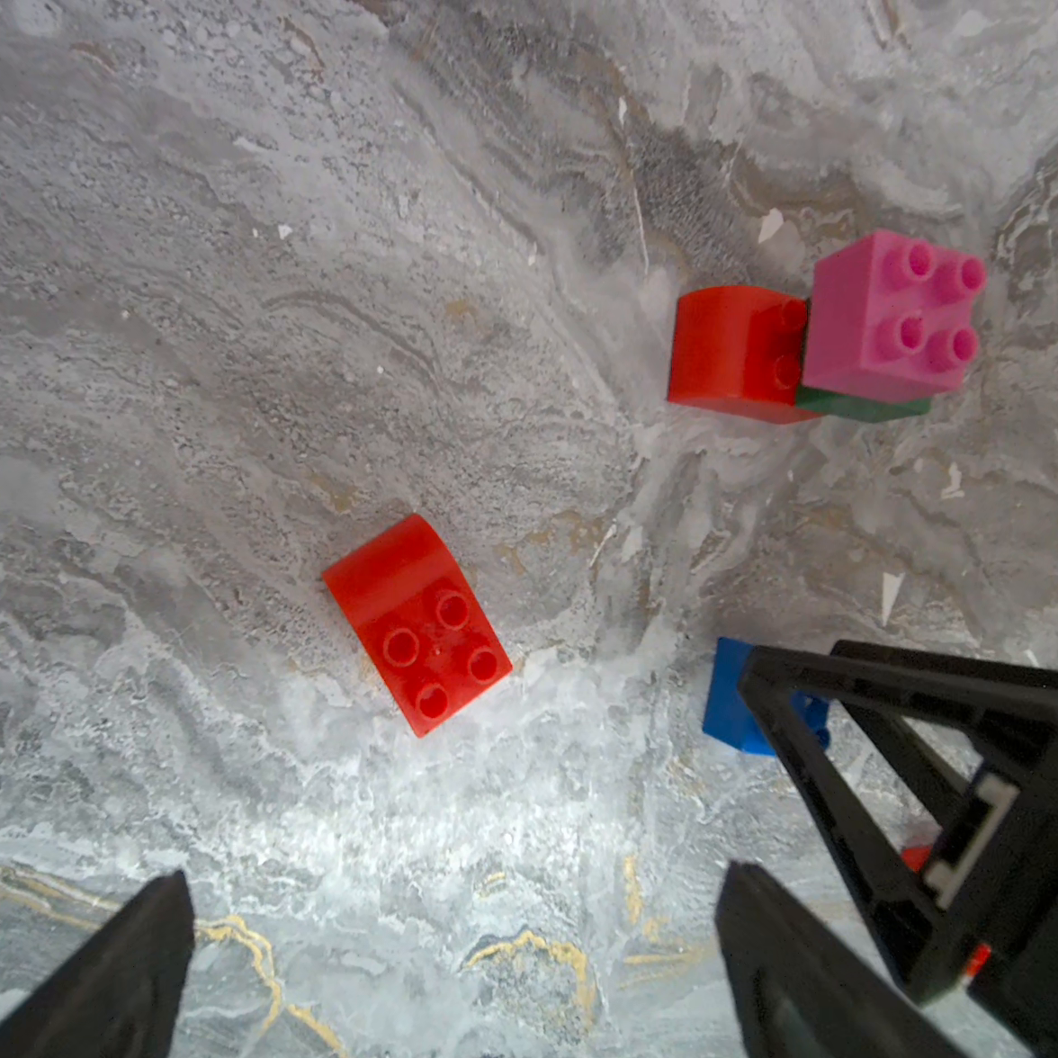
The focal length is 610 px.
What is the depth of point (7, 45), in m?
0.142
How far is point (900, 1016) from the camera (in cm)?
6.4
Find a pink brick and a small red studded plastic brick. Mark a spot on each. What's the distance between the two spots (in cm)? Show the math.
Pink brick: pixel (895, 343), depth ≈ 14.0 cm
Small red studded plastic brick: pixel (403, 594), depth ≈ 15.5 cm
Gap across the image ≈ 12.8 cm
Depth gap = 15.5 − 14.0 = 1.5 cm
Distance = √(gap across the image² + depth gap²) = √(12.8² + 1.5²) = 12.9 cm
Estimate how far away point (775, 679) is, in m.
0.179
